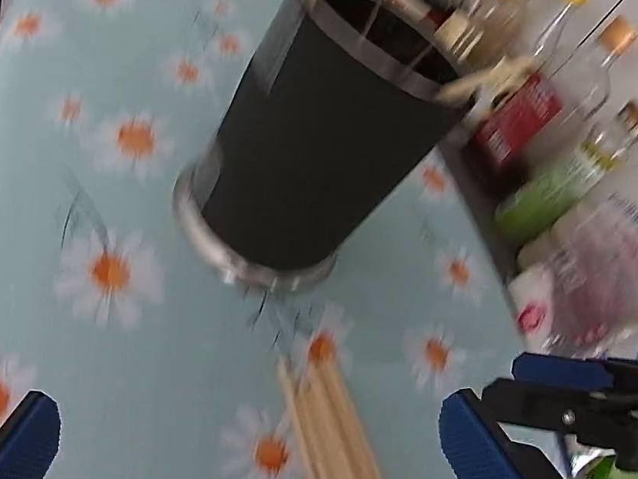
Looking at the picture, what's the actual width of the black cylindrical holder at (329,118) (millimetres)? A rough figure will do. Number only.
95

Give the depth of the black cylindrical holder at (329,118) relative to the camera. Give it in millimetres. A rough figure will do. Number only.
198

